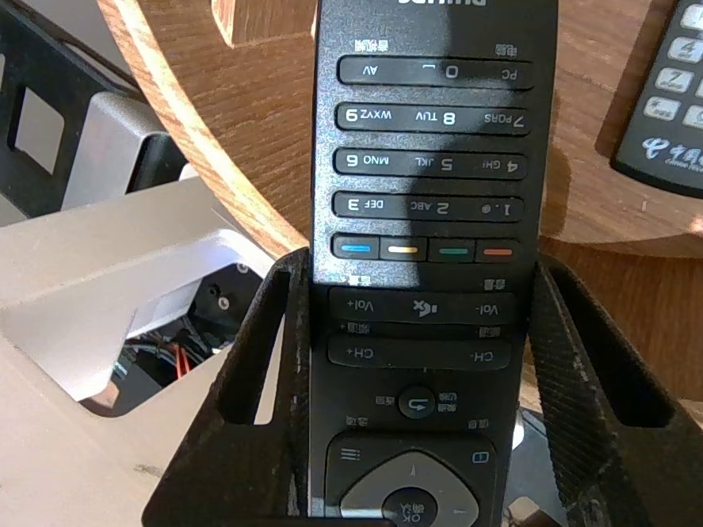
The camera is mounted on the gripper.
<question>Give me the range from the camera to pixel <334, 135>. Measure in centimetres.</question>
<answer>I'd estimate 10.2 cm.</answer>
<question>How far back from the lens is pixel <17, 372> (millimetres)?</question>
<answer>It's 181 mm away.</answer>
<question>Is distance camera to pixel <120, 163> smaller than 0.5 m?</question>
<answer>yes</answer>
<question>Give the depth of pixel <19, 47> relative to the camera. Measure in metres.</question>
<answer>The camera is 0.400 m from pixel <19, 47>.</answer>
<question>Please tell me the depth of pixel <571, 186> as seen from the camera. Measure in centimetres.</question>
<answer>Maybe 23.9 cm.</answer>
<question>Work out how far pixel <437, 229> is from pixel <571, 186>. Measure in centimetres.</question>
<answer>Roughly 16.3 cm.</answer>
